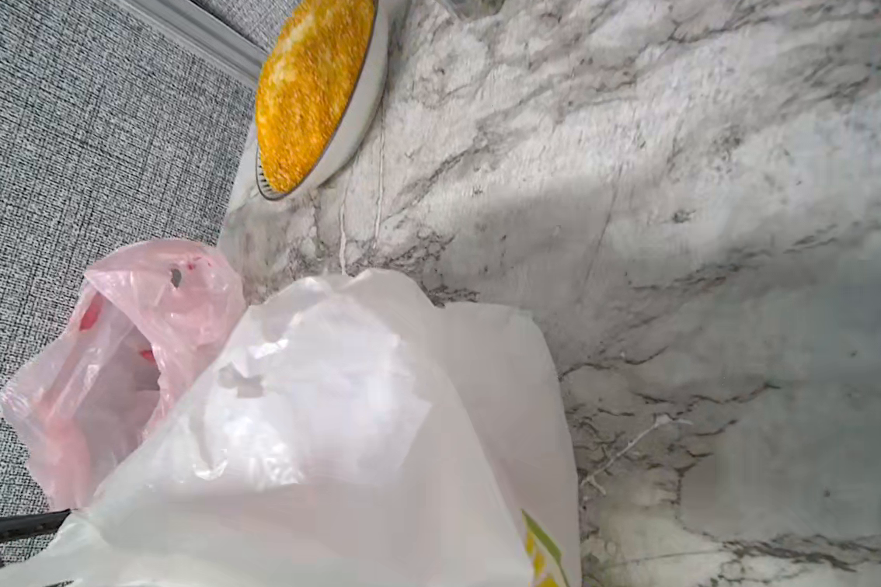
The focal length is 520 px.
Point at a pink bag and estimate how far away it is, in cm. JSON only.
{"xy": [158, 310], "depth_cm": 45.7}
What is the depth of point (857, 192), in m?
0.173
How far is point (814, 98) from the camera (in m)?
0.190
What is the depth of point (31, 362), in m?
0.561
